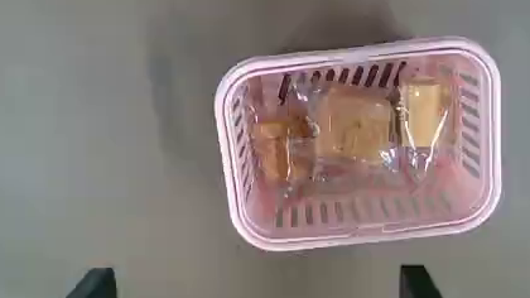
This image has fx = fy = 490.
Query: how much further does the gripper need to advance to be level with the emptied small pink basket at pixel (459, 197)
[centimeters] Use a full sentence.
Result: The fingertips would draw level with the emptied small pink basket at pixel (459, 197) after a forward move of 38.2 centimeters.
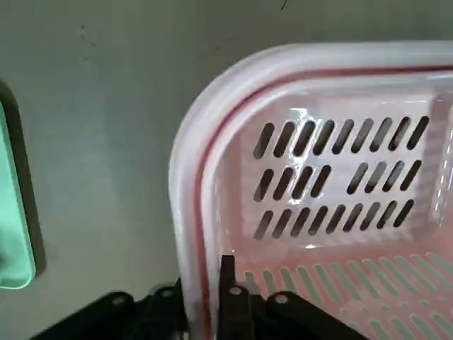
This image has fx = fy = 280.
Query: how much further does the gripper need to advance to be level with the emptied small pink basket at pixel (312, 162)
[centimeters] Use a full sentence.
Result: The fingertips would draw level with the emptied small pink basket at pixel (312, 162) after a forward move of 10.0 centimeters.
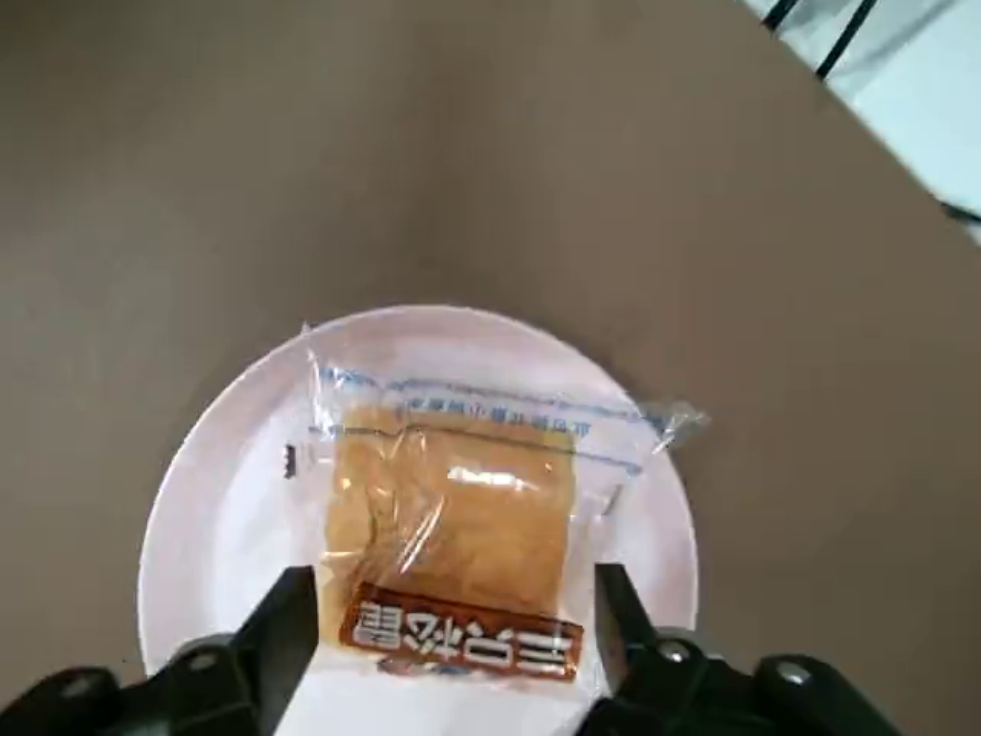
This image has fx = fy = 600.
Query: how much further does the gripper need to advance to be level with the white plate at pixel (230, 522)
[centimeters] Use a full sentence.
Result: The fingertips would draw level with the white plate at pixel (230, 522) after a forward move of 5.2 centimeters.
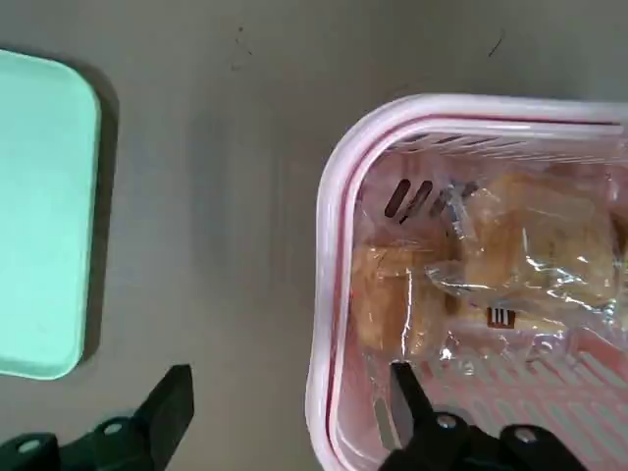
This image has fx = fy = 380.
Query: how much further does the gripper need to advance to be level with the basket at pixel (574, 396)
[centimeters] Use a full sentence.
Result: The fingertips would draw level with the basket at pixel (574, 396) after a forward move of 10.5 centimeters.
